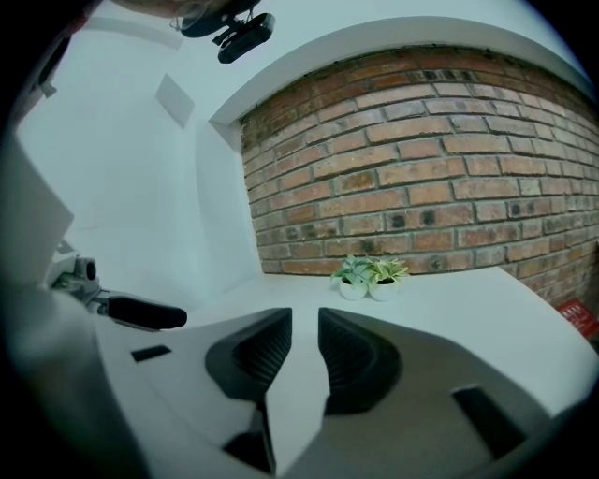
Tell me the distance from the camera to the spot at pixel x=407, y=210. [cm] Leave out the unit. 29.9
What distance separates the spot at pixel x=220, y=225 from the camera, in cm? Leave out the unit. 45.7
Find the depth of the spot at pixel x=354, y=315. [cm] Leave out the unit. 9.5
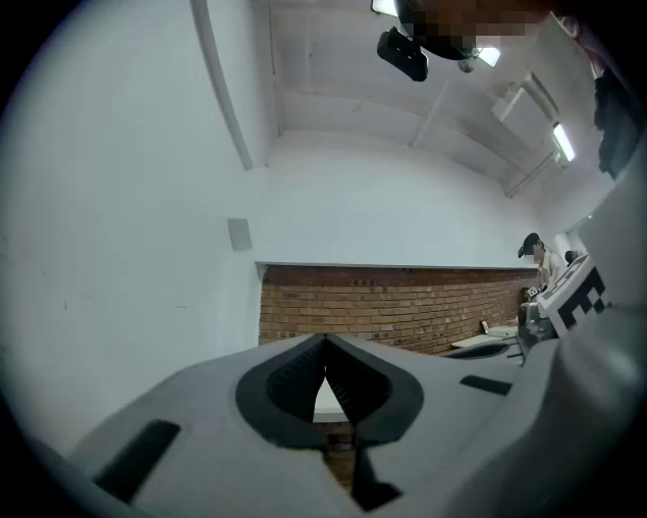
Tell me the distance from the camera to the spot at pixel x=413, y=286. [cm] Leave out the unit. 120.3
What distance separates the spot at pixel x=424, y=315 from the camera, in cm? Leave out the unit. 112.3
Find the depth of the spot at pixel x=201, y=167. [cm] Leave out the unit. 59.0
